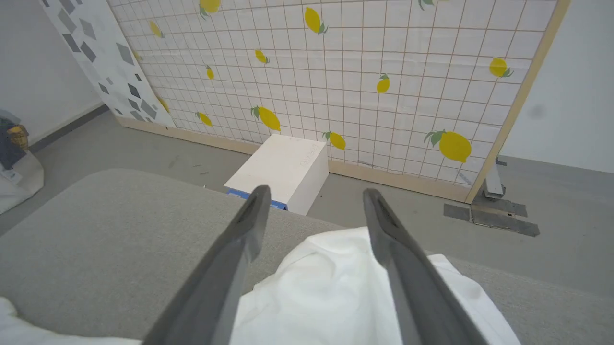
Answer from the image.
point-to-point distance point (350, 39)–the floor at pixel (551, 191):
0.782 m
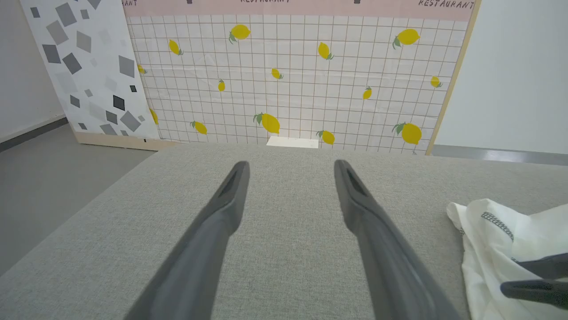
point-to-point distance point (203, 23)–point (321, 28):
0.438 m
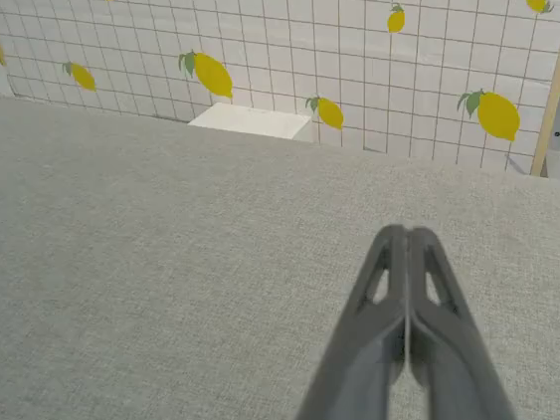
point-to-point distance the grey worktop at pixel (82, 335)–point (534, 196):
0.334 m
